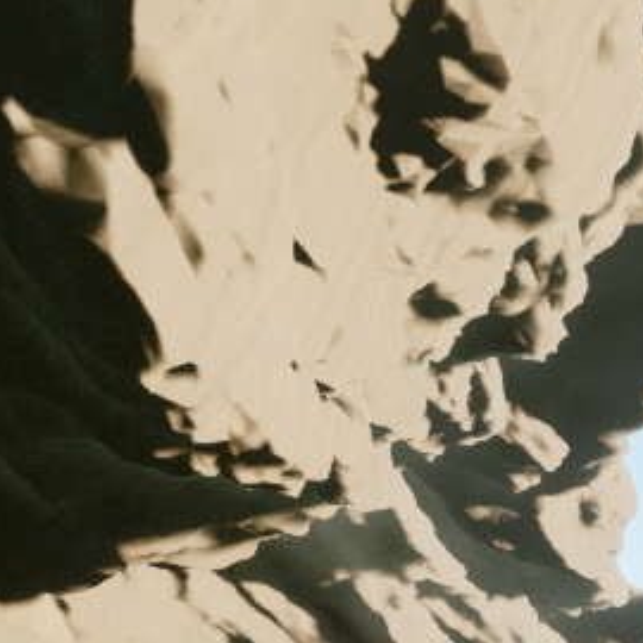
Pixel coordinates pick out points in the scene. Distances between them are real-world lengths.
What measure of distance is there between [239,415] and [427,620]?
121ft

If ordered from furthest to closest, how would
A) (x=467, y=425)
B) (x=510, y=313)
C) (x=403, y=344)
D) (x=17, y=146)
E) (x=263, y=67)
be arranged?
1. (x=467, y=425)
2. (x=510, y=313)
3. (x=403, y=344)
4. (x=263, y=67)
5. (x=17, y=146)

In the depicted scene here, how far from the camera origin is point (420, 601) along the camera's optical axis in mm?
48313

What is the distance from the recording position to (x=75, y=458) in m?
17.5

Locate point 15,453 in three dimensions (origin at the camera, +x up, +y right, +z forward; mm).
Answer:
(-2967, -6694, 16492)

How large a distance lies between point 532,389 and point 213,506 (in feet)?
102

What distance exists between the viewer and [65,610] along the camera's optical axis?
30.1 meters

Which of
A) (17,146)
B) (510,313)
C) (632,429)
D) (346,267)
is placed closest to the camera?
(17,146)

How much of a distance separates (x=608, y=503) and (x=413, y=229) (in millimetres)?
47989

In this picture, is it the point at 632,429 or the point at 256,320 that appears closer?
the point at 256,320

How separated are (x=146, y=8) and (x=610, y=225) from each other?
31518 millimetres

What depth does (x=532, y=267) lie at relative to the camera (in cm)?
3222

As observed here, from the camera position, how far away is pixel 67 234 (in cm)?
812

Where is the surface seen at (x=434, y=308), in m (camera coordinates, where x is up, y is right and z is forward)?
(0.25, 3.64, 24.89)

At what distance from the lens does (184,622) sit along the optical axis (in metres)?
36.0

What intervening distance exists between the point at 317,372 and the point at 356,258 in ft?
9.49

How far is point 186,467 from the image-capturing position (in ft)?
40.2

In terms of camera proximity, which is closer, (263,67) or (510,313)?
(263,67)

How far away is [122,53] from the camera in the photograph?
950 centimetres

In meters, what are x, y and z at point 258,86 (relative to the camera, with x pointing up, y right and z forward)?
(3.76, -1.05, 13.62)

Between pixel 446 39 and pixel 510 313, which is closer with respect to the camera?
pixel 446 39

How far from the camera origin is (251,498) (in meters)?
25.5

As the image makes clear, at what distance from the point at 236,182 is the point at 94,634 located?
25736mm
